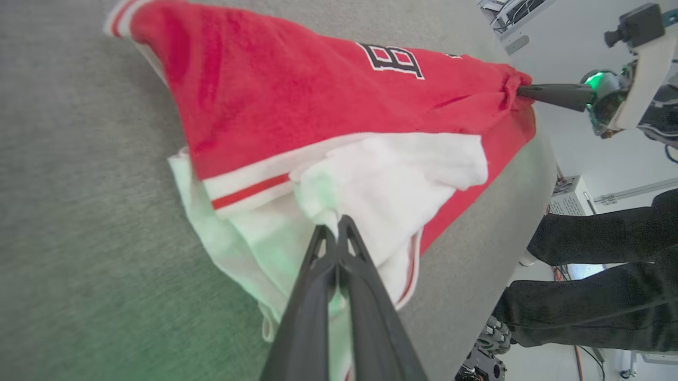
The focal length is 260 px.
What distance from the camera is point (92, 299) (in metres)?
0.10

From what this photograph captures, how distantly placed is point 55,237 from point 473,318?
0.925 ft

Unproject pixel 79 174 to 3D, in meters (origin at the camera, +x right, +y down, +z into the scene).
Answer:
(-0.113, -0.003, 0.109)

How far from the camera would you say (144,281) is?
4.24 inches

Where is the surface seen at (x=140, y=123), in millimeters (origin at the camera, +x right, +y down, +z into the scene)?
(-100, -29, 128)

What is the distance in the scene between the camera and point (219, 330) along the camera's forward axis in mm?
116

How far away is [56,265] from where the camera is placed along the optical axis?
0.313 feet

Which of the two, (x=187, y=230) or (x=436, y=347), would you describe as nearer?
(x=187, y=230)

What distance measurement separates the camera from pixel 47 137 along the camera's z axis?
107 mm

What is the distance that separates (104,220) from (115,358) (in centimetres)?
5.5

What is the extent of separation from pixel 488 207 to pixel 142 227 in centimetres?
31.0

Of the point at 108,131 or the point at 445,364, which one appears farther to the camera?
the point at 445,364

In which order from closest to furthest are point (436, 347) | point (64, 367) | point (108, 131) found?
point (64, 367), point (108, 131), point (436, 347)

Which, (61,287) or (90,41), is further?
(90,41)

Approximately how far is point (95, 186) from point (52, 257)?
32 millimetres

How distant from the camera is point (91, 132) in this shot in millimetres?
116

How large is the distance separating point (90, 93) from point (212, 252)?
3.86 inches

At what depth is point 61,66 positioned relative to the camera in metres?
0.12

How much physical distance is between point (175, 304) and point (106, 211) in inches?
1.98

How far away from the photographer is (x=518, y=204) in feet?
1.12

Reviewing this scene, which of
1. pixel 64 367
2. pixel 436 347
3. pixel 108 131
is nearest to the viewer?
pixel 64 367

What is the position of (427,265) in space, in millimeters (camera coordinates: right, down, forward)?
(70, 66, 204)

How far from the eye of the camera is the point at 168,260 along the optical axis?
0.376 feet
